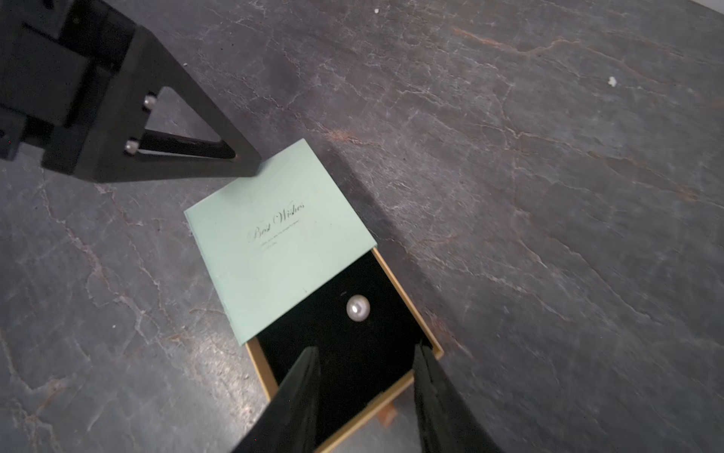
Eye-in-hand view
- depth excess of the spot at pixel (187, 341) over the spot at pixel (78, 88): 0.075 m
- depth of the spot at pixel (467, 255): 0.177 m
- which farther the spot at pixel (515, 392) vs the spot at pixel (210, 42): the spot at pixel (210, 42)
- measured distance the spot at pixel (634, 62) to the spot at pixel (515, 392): 0.280 m
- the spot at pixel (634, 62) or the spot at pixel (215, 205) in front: the spot at pixel (215, 205)
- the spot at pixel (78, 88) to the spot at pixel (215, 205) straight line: 0.079 m
